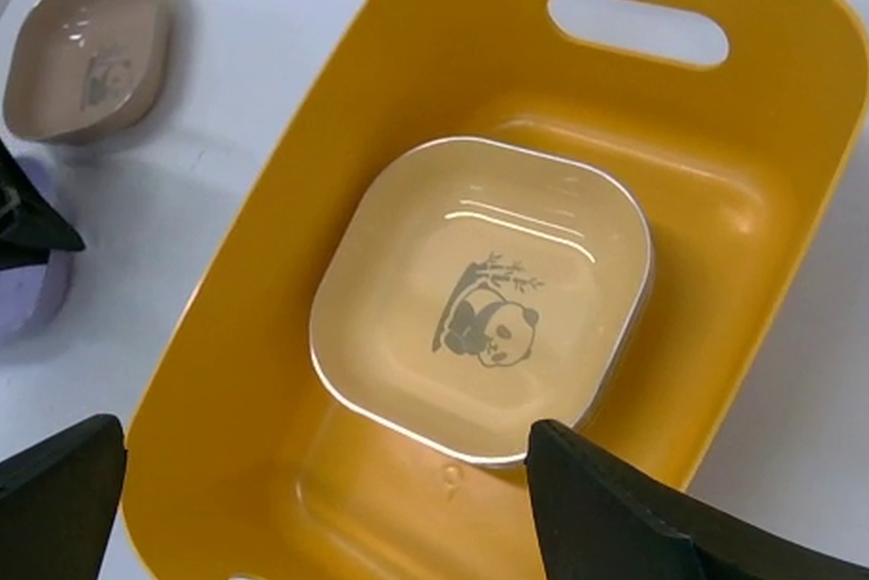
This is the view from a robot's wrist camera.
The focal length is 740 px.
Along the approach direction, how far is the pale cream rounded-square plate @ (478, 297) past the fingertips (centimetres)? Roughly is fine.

17cm

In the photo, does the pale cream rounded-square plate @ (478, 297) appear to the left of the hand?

no

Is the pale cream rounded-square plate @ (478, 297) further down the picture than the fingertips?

no

